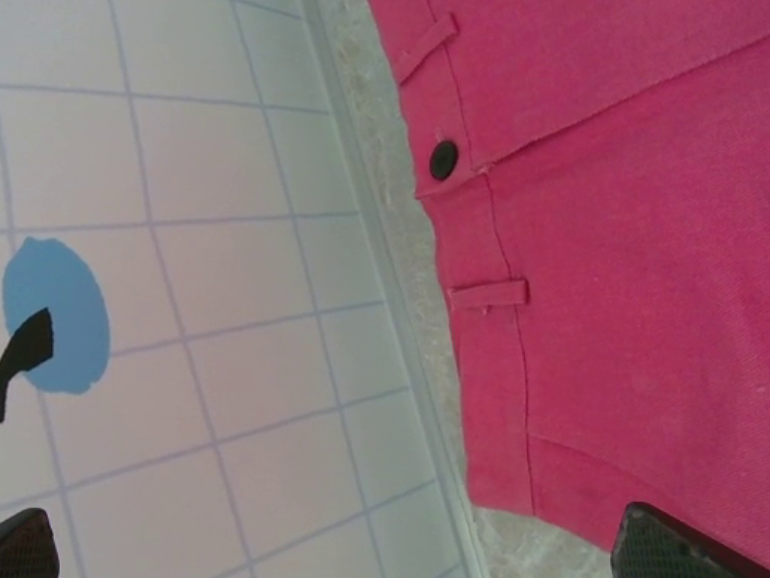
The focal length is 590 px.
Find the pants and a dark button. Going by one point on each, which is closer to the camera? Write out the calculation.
Pants: pixel (625, 242), depth ≈ 25.3 cm
Dark button: pixel (443, 159), depth ≈ 31.4 cm
Depths: 25.3 < 31.4
Closer: pants
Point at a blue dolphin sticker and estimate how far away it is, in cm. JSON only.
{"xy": [51, 324], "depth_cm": 30.5}
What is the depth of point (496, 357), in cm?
31.7
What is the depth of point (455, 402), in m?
0.352
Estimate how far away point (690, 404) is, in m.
0.243
